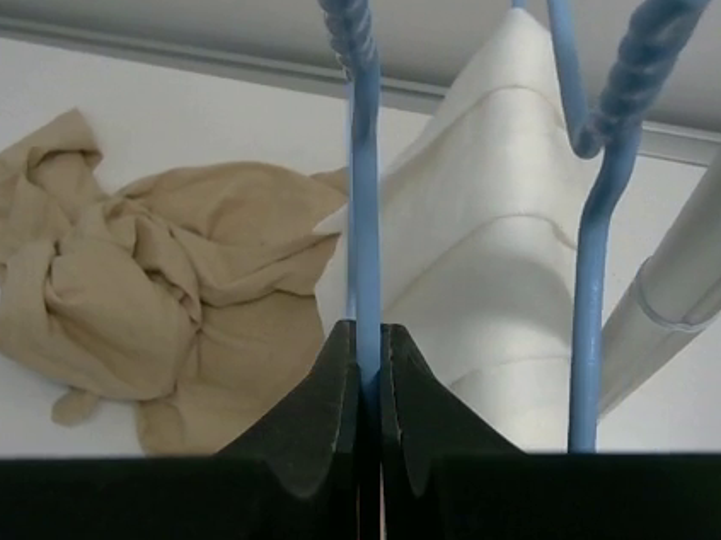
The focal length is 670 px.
Q: What is the depth separation between the spot at pixel <237, 423> and the spot at pixel <104, 155>, the farther of the two (millimeters)? Roughly is fine.
A: ~115 millimeters
Q: By how much does the camera's distance to the spot at pixel <350, 382> exceed its distance to the spot at pixel <307, 537> (millimeters)? Roughly is fine.
A: ~57 millimeters
Q: Taking depth into account, what's the distance between the spot at pixel <104, 155> and the spot at pixel <657, 389> (millimeters)? Roughly is fine.
A: ~584 millimeters
Q: Out of the spot at pixel <186, 84> and the spot at pixel <657, 389>, which one is the farther away?
A: the spot at pixel <186, 84>
Q: I'm wondering how far the spot at pixel <350, 382> is from the spot at pixel <307, 537>. I need it in millimeters. Roughly is fine.
A: ~57 millimeters
Q: Estimate the real-world distance between the spot at pixel <186, 84> and the spot at pixel <237, 423>. I need it in millimeters. Roughly is fine.
A: ~370 millimeters
Q: Estimate how far from the lens the spot at pixel <691, 241> is. I need it in millimeters. Roughly is fine.
A: ~131 millimeters
